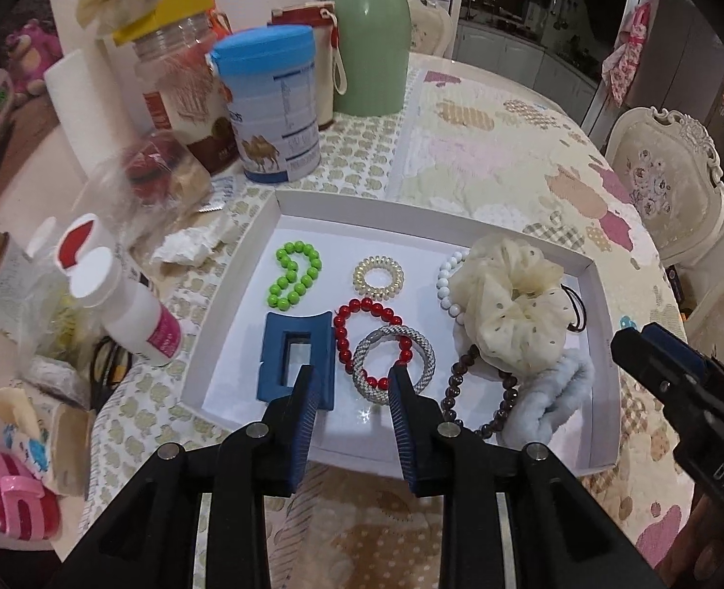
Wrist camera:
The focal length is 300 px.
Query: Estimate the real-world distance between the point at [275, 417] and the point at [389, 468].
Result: Somewhere around 10.8 cm.
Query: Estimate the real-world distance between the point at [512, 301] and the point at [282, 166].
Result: Somewhere around 26.4 cm.
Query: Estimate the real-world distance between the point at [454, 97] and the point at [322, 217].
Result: Somewhere around 42.9 cm.
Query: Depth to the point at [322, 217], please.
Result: The point at [322, 217] sits about 28.2 cm away.
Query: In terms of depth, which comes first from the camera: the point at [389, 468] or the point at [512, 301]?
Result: The point at [389, 468], by the look of it.
